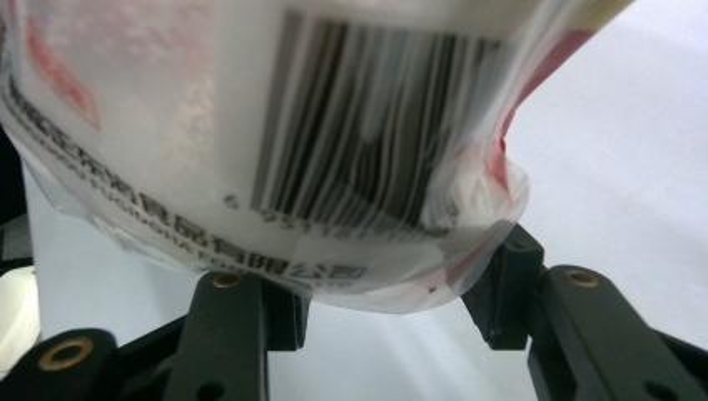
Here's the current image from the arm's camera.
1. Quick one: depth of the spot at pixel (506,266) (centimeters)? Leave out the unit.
7.3
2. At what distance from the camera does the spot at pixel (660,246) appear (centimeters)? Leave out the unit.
16.0
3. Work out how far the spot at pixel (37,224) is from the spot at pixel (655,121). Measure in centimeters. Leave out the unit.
38.9
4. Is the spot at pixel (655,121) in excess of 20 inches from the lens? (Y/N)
N
